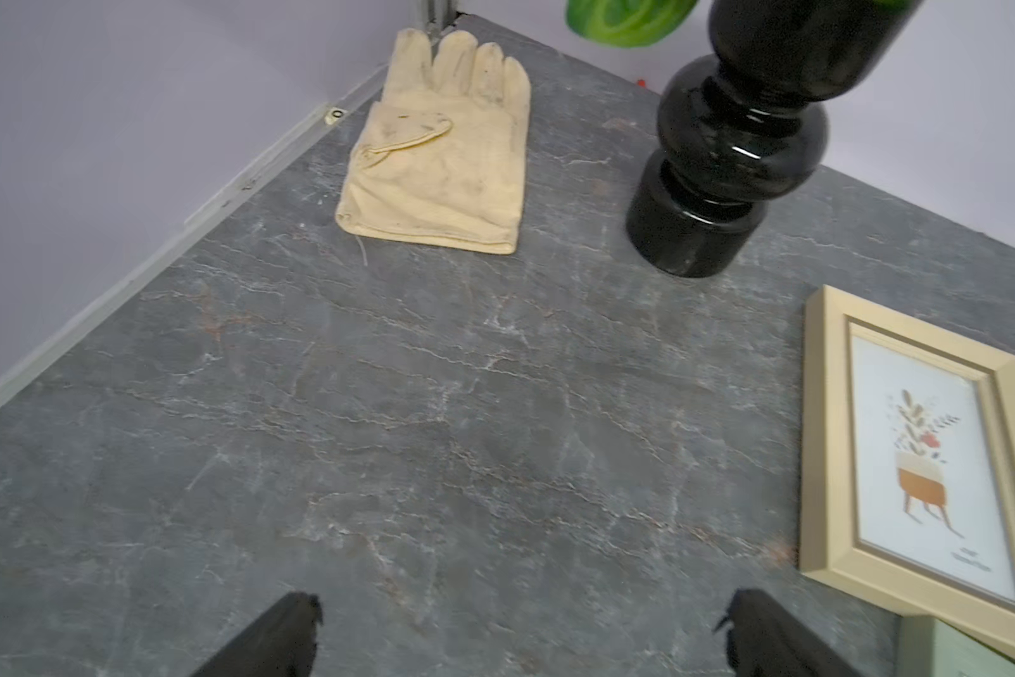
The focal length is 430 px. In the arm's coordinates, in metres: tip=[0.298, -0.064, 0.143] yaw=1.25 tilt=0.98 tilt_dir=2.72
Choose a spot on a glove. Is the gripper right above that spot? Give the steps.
Glove: at (446, 151)
Spot straight below the gripper: (470, 620)
Gap right in the image: about -0.032 m
Gap up in the image: about 0.313 m
Image right, in the arm's axes = (cos(yaw), sin(yaw)) = (cos(1.25), sin(1.25)) = (0.315, 0.949)
Image up, in the arm's axes = (-sin(yaw), cos(yaw)) = (-0.949, 0.315)
Move = gap right * image right + gap up * image up = -0.032 * (0.315, 0.949) + 0.313 * (-0.949, 0.315) = (-0.307, 0.068) m
Target = tip + move = (0.298, -0.064) + (-0.307, 0.068) = (-0.009, 0.004) m
Distance to move = sqrt((-0.307)^2 + 0.068^2) = 0.314 m
Lined up (within 0.02 m)? 0.314 >= 0.02, so no
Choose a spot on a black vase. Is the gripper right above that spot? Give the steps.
Black vase: at (737, 151)
Spot straight below the gripper: (470, 620)
Gap right in the image: about 0.136 m
Gap up in the image: about 0.218 m
Image right, in the arm's axes = (cos(yaw), sin(yaw)) = (cos(1.25), sin(1.25)) = (0.315, 0.949)
Image up, in the arm's axes = (-sin(yaw), cos(yaw)) = (-0.949, 0.315)
Move = gap right * image right + gap up * image up = 0.136 * (0.315, 0.949) + 0.218 * (-0.949, 0.315) = (-0.164, 0.198) m
Target = tip + move = (0.298, -0.064) + (-0.164, 0.198) = (0.134, 0.134) m
Distance to move = sqrt((-0.164)^2 + 0.198^2) = 0.257 m
Lined up (within 0.02 m)? 0.257 >= 0.02, so no
